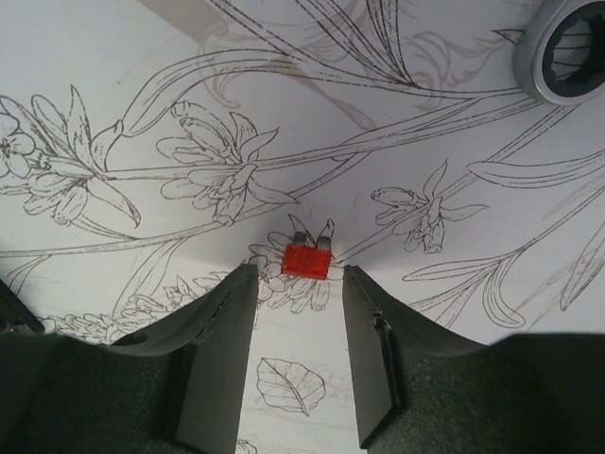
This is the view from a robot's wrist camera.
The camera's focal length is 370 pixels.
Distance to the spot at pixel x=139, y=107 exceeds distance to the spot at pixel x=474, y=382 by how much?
78 millimetres
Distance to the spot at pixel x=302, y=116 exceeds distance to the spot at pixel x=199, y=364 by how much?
59 millimetres
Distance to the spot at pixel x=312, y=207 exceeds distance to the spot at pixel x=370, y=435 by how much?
52 millimetres
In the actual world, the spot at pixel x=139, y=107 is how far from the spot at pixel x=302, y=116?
54 millimetres
